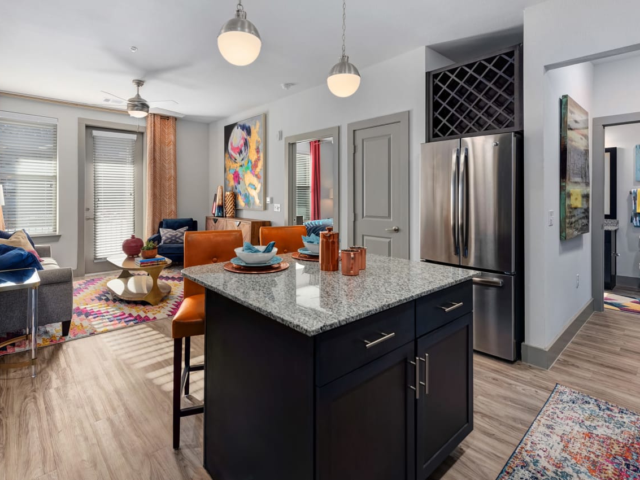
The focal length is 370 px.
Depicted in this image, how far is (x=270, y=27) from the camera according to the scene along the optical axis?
2945mm

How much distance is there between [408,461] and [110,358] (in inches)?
91.1

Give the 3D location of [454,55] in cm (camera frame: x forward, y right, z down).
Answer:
(365, 129, -179)

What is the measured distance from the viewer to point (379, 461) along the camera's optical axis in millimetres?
1242

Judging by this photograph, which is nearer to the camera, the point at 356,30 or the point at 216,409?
the point at 216,409

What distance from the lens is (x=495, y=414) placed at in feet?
6.93

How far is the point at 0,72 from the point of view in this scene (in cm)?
393

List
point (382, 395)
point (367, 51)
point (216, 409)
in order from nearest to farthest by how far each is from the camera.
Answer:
point (382, 395) → point (216, 409) → point (367, 51)

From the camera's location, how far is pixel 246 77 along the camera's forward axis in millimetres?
4181

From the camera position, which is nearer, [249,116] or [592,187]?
[592,187]

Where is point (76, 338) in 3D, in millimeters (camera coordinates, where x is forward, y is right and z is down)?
(3009, -2072, 837)

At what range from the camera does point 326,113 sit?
172 inches

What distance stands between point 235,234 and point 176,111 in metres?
4.46

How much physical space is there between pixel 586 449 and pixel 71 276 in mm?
3589

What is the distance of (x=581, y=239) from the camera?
11.8 feet

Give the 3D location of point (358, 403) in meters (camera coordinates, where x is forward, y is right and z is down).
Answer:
(1.14, 0.11, 0.50)

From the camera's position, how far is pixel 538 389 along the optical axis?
2411mm

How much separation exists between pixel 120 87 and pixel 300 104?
225 centimetres

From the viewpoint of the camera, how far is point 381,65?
12.3ft

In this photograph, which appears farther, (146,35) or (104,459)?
(146,35)

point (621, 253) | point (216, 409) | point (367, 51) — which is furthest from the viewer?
point (621, 253)

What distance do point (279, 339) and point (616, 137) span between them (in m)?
5.78

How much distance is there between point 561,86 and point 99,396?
401 cm
